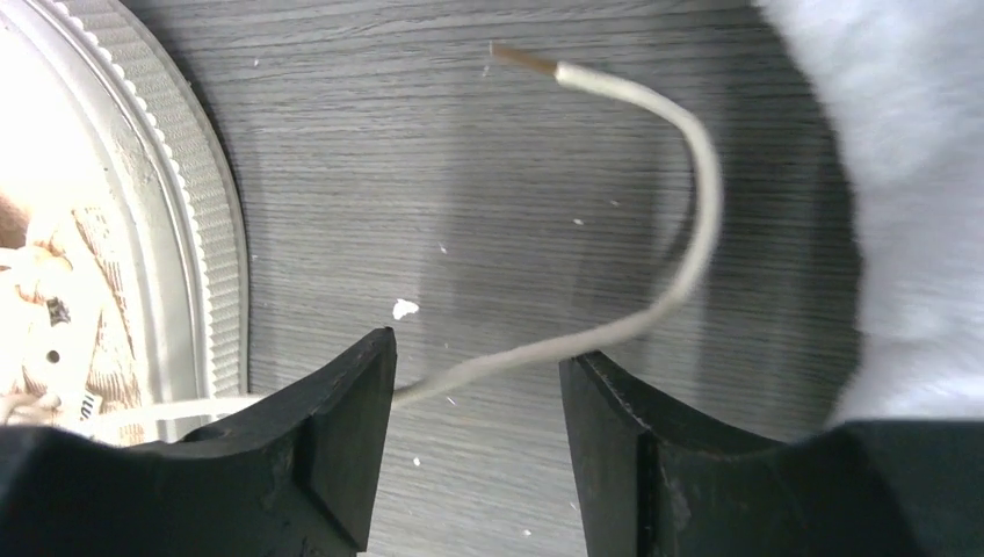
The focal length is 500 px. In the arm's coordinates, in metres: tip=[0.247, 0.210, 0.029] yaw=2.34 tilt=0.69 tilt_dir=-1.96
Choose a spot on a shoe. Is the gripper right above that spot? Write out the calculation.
Shoe: pixel (124, 298)
Spot straight below the gripper: (494, 325)
Offset right in the picture ≈ -0.107 m
Offset up in the picture ≈ 0.012 m
Picture right, in the arm's axes = (cos(yaw), sin(yaw)) = (cos(2.34), sin(2.34)) = (-0.696, 0.718)
Picture up, in the arm's axes = (-sin(yaw), cos(yaw)) = (-0.718, -0.696)
Move = offset right * picture right + offset up * picture up = -0.107 * (-0.696, 0.718) + 0.012 * (-0.718, -0.696) = (0.066, -0.085) m
New position = tip + move = (0.247, 0.210) + (0.066, -0.085) = (0.313, 0.125) m
Distance to move = sqrt(0.066^2 + (-0.085)^2) = 0.108 m
Lined up (within 0.02 m)? 0.108 >= 0.02, so no
